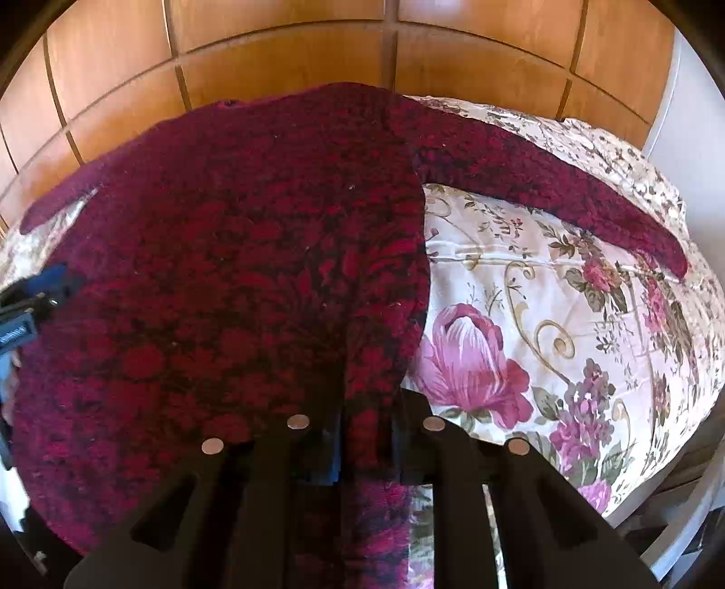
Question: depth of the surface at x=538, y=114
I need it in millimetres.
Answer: About 423 millimetres.

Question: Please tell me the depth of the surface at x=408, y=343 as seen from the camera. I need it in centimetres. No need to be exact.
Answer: About 11 centimetres.

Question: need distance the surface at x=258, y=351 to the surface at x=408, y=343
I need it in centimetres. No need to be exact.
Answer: About 7 centimetres.

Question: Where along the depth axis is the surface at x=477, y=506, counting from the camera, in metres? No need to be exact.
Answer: About 0.05 metres.

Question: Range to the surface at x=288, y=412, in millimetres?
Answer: About 104 millimetres.

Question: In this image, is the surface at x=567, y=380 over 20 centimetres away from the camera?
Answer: No.

